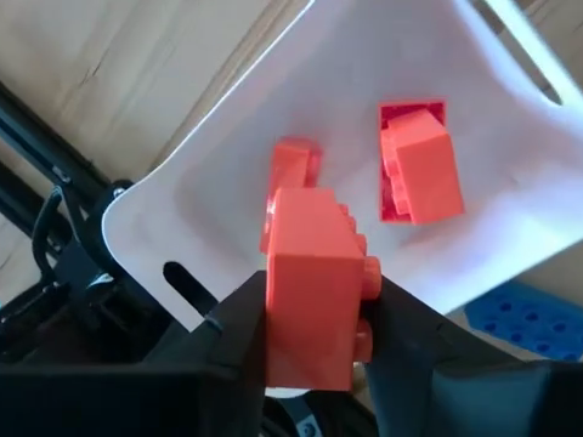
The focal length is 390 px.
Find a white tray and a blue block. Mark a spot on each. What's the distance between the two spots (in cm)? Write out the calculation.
White tray: pixel (366, 52), depth ≈ 20.9 cm
Blue block: pixel (516, 313), depth ≈ 22.6 cm
Offset across the image ≈ 17.0 cm
Depth offset = 22.6 − 20.9 = 1.7 cm
Distance = √(offset across the image² + depth offset²) = √(17.0² + 1.7²) = 17.1 cm
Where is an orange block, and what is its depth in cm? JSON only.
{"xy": [322, 273], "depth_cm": 8.0}
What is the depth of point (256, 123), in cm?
23.5
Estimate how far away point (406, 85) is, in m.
0.21
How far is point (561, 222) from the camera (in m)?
0.16
